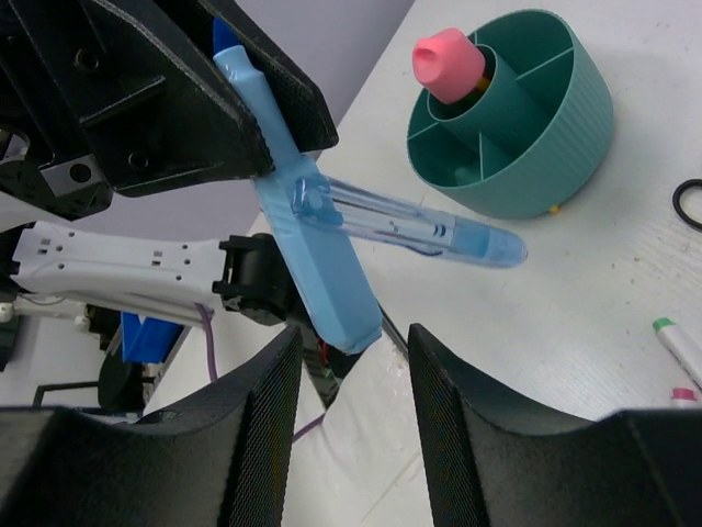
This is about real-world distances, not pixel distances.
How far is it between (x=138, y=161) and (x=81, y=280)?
0.344 m

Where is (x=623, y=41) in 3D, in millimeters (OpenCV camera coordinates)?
(222, -193, 359)

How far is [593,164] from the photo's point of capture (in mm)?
317

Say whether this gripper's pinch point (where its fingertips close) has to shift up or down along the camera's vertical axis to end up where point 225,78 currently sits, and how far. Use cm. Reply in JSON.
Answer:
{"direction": "up", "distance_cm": 6.0}

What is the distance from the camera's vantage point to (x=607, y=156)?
341mm

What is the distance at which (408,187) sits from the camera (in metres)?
0.510

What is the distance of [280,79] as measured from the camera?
0.315ft

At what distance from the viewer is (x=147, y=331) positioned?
1018 millimetres

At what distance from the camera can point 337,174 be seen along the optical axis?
0.638 metres

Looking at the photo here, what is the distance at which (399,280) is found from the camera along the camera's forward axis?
47.6 centimetres

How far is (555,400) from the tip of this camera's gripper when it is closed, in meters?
0.236

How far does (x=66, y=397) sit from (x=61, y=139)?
2247 millimetres

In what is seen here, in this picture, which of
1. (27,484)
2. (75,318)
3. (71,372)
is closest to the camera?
(27,484)

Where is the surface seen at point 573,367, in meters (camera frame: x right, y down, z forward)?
(0.157, 0.071, 0.315)

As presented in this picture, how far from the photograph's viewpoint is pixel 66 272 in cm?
40.2

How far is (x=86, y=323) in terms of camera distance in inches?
54.13

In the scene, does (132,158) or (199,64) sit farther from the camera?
(132,158)

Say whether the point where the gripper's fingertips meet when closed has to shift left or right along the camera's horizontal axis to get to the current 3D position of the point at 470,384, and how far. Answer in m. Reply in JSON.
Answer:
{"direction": "right", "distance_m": 0.024}

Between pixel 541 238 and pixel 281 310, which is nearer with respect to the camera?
pixel 541 238

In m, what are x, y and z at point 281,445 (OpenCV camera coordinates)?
(-0.019, 0.041, 0.102)

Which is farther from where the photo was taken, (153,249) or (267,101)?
(153,249)

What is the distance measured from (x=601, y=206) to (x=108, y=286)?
450 millimetres

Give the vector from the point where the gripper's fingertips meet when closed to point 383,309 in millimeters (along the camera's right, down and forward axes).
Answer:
(28, 25, 331)

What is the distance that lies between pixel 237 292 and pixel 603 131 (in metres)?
0.349

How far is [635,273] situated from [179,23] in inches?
12.42

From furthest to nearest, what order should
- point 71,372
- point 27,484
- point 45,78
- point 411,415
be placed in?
1. point 71,372
2. point 411,415
3. point 45,78
4. point 27,484

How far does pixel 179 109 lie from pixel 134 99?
2.2 centimetres
